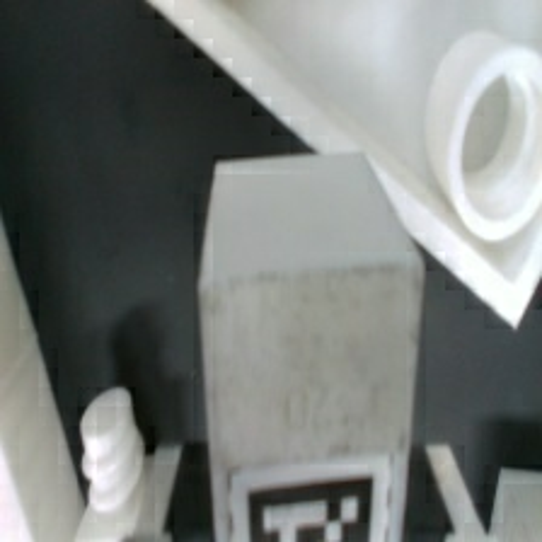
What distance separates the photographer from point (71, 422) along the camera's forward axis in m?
0.181

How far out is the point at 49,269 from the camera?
164 mm

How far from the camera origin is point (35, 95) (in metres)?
0.147

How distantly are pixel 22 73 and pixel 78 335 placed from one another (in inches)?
2.52

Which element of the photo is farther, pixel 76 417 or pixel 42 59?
pixel 76 417

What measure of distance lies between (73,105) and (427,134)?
0.132 m

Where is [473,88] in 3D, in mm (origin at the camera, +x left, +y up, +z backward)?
(-57, 29, -111)

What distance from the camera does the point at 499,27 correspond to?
0.434ft

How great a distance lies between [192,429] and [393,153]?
4.42 inches

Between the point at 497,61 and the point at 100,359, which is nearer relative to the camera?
the point at 497,61

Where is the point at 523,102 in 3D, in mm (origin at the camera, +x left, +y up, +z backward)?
(-79, 29, -122)

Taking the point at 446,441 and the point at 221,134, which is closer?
the point at 221,134

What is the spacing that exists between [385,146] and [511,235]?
0.044 m

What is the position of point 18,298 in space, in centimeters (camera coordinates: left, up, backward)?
(10.9, -0.8, -16.2)

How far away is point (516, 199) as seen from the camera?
12.1cm

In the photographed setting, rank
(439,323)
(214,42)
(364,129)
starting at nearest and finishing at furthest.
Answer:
(214,42) < (364,129) < (439,323)

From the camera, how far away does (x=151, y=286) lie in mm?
163

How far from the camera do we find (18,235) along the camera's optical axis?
16.1 cm

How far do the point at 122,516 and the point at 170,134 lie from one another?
0.091m

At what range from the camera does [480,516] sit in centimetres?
18.3

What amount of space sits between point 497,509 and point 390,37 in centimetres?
13.2

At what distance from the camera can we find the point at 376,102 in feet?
0.455

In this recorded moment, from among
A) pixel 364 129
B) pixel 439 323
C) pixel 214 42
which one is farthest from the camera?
pixel 439 323
